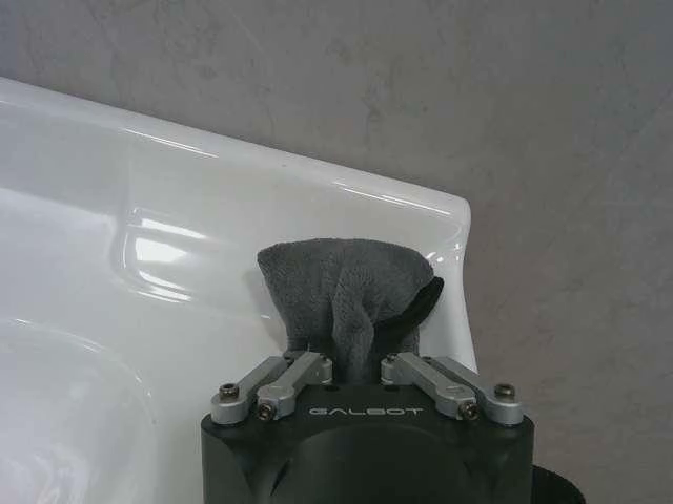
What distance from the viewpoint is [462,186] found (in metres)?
0.276

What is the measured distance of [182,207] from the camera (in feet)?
0.853

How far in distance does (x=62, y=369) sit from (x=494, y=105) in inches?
11.11

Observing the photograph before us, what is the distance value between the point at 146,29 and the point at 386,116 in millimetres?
144

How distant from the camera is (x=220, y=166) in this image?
0.254 metres

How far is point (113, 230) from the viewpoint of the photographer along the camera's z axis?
0.261 meters

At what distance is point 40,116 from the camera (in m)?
0.240

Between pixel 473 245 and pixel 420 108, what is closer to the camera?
pixel 420 108

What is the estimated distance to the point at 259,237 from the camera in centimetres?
26.2

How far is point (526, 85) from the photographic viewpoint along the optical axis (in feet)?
0.757

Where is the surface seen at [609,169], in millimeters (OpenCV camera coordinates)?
(179, -54, 262)

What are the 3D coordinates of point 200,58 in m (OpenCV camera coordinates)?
(-0.075, -0.112, 0.233)

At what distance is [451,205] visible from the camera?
271mm

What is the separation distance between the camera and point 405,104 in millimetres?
243

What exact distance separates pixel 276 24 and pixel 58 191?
6.77 inches

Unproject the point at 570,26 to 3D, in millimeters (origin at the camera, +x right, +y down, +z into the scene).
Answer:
(124, -118, 210)

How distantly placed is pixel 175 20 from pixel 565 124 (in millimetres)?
232

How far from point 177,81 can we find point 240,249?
107mm

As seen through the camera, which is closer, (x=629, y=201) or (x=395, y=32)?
(x=395, y=32)

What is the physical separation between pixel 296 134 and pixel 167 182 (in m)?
0.086
